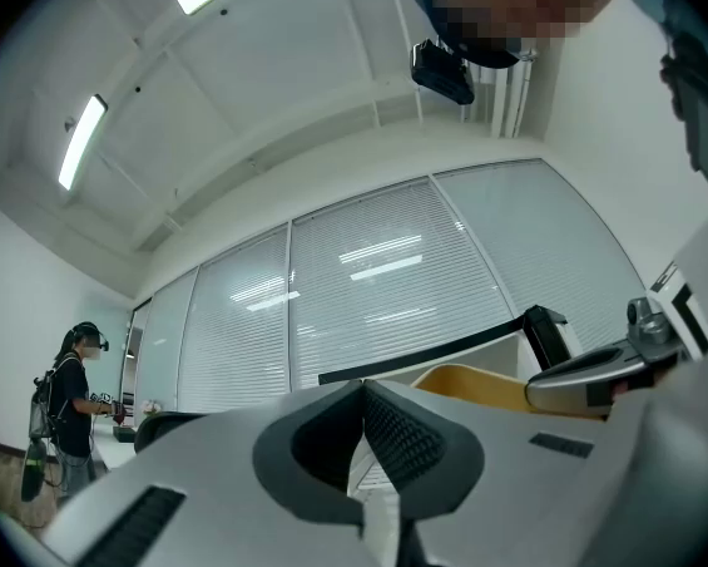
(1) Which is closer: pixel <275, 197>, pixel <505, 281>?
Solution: Pixel <505, 281>
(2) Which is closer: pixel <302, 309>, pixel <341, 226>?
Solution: Pixel <302, 309>
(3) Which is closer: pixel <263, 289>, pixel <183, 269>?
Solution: Pixel <263, 289>
